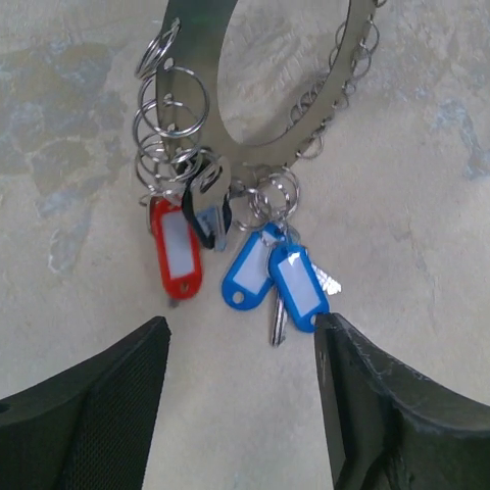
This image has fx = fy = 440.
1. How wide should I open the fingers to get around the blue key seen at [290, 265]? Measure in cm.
2.0 cm
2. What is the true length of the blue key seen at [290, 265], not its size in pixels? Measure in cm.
4.2 cm
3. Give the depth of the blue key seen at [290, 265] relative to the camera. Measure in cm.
22.1 cm
